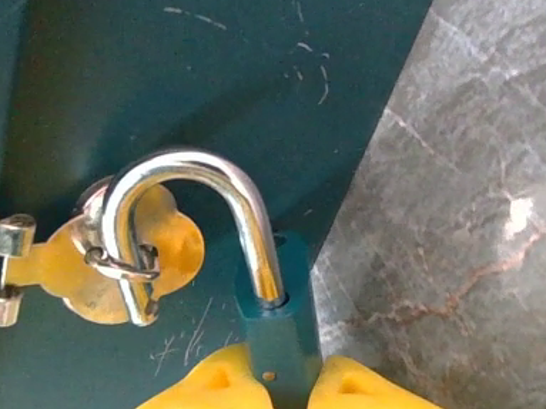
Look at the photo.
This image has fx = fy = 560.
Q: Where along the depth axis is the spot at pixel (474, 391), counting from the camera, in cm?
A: 8.4 centimetres or so.
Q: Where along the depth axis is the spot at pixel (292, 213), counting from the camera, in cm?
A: 9.9 centimetres or so.
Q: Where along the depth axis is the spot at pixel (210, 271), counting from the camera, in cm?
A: 9.7 centimetres or so.
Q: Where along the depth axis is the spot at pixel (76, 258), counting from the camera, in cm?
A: 7.8 centimetres or so.
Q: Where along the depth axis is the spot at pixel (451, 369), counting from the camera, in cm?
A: 8.7 centimetres or so.
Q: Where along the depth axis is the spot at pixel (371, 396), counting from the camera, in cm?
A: 7.8 centimetres or so.
